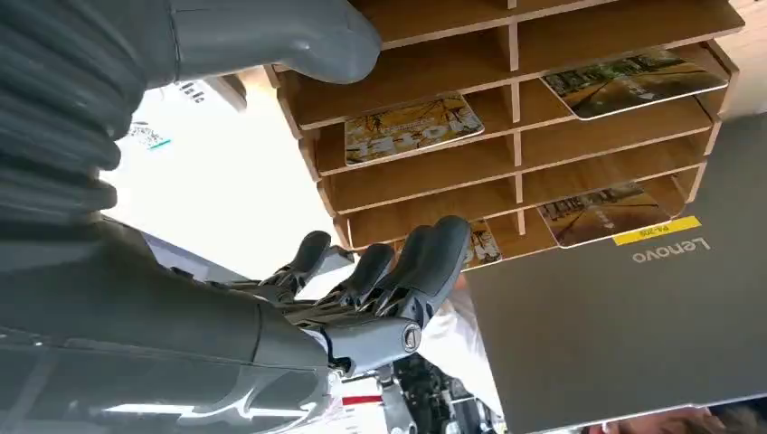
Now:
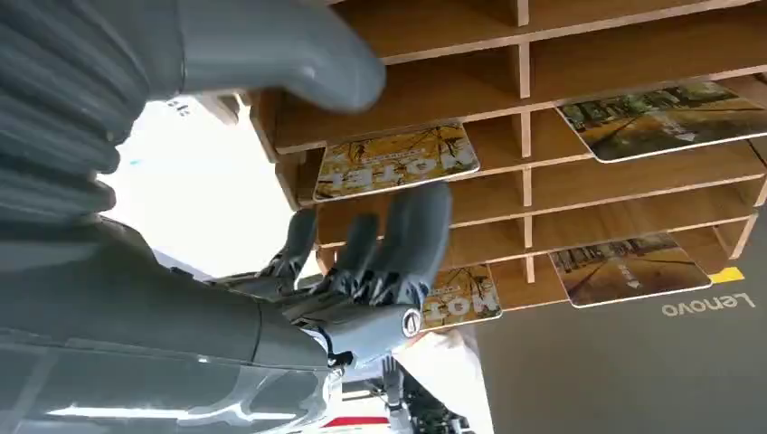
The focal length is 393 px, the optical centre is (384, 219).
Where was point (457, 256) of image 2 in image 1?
[459, 213]
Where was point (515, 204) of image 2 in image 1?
[507, 165]
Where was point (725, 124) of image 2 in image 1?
[677, 84]
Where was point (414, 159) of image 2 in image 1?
[427, 127]
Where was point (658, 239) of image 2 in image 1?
[628, 188]
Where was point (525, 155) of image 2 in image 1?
[515, 120]
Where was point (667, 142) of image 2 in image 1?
[633, 101]
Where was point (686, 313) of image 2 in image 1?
[652, 259]
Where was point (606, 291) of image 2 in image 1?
[587, 233]
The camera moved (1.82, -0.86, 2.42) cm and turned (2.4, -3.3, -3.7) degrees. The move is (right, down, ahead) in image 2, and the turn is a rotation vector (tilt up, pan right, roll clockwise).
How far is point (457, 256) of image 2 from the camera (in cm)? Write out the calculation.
Match in image 1: (459, 213)
Lens distortion: small
Corrected for the turn = (459, 213) rotated by (-2.4, 3.3, 3.7) degrees = (482, 235)
Disparity in x = 482 - 457 = 25 px
Pixels from centre = 482 - 384 = 98 px
Depth = (focal length * move right - pixels from centre * move ahead) / disparity = (393 * 1.82 - 98 * 2.42) / 25 = (715.26 - 237.16) / 25 = 478.1 / 25 = 19.1 cm
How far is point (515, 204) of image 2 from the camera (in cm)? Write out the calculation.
Match in image 1: (507, 165)
Lens distortion: small
Corrected for the turn = (507, 165) rotated by (-2.4, 3.3, 3.7) degrees = (534, 190)
Disparity in x = 534 - 515 = 19 px
Pixels from centre = 534 - 384 = 150 px
Depth = (focal length * move right - pixels from centre * move ahead) / disparity = (393 * 1.82 - 150 * 2.42) / 19 = (715.26 - 363) / 19 = 352.26 / 19 = 18.5 cm
